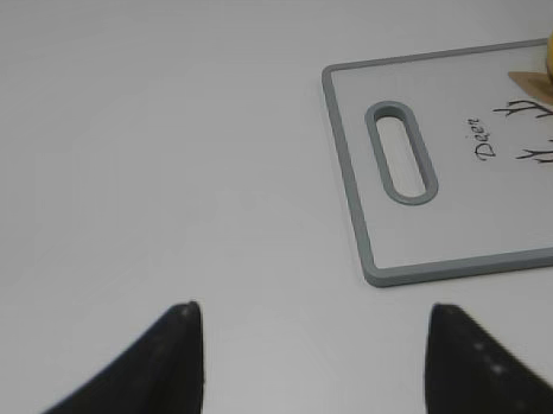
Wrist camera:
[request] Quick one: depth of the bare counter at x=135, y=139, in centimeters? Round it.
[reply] about 49 centimeters
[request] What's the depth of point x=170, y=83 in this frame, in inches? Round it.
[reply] about 21 inches
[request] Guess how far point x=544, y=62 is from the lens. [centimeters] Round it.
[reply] about 49 centimeters
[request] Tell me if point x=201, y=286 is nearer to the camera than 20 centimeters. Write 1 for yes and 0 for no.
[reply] 0
